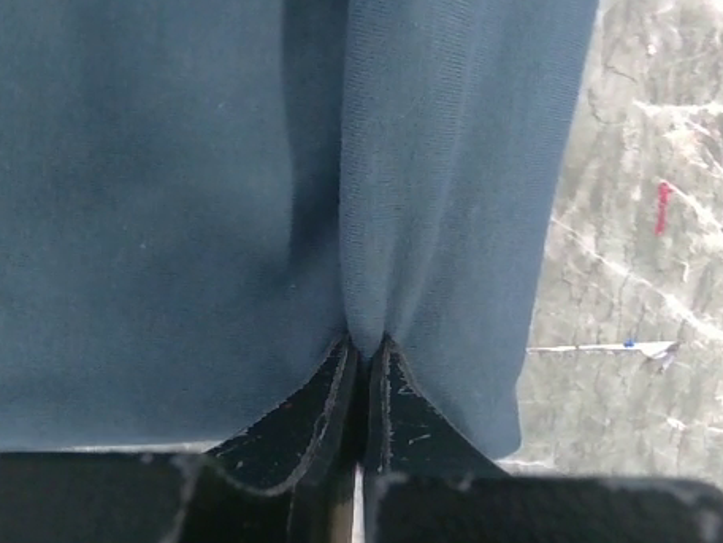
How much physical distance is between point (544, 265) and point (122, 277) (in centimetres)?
11.6

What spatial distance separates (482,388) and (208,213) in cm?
9.0

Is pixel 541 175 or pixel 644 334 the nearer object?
pixel 541 175

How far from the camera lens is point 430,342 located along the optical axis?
0.160 metres

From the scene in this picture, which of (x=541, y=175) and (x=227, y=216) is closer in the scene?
(x=227, y=216)

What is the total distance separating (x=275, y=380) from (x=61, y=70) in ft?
0.264

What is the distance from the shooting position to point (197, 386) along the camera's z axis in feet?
0.484

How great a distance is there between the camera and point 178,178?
0.134 m

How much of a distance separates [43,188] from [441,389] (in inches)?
4.17

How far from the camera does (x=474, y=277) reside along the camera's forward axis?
0.528ft

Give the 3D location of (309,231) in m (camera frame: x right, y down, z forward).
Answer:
(-0.012, -0.009, 0.145)

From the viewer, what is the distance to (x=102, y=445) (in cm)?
14.6

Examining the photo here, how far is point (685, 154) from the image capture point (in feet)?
0.616

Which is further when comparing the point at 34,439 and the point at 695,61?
the point at 695,61

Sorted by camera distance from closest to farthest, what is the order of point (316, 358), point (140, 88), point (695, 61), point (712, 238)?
point (140, 88) < point (316, 358) < point (695, 61) < point (712, 238)

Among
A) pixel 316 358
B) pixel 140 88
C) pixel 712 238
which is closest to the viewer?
pixel 140 88

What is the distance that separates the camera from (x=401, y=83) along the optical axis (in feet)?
0.430

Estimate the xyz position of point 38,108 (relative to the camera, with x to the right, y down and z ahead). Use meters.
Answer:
(-0.063, -0.032, 0.124)

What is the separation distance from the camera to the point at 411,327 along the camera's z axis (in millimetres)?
155

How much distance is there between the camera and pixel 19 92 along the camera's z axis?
12.3 centimetres

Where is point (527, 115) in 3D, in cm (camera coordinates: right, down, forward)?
(4.2, -3.9, 15.5)

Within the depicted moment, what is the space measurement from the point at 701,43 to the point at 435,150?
0.100 m

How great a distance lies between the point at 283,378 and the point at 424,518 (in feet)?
0.404
